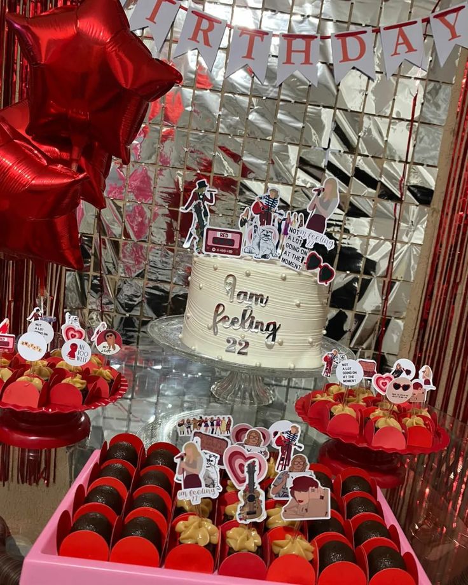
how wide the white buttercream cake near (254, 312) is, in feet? The real width of the white buttercream cake near (254, 312) is roughly 0.6 feet.
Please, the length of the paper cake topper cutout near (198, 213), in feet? The longest visible dimension of the paper cake topper cutout near (198, 213) is 0.3 feet.
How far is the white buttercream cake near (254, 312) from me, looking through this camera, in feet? The white buttercream cake near (254, 312) lies at roughly 3.9 feet from the camera.
